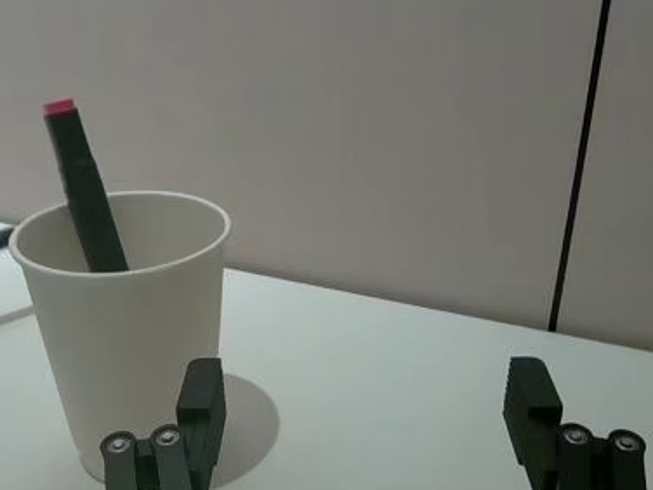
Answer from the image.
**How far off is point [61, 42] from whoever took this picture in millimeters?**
483 millimetres.

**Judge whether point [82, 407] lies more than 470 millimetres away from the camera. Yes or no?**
No.

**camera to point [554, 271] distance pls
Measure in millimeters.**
420 millimetres.

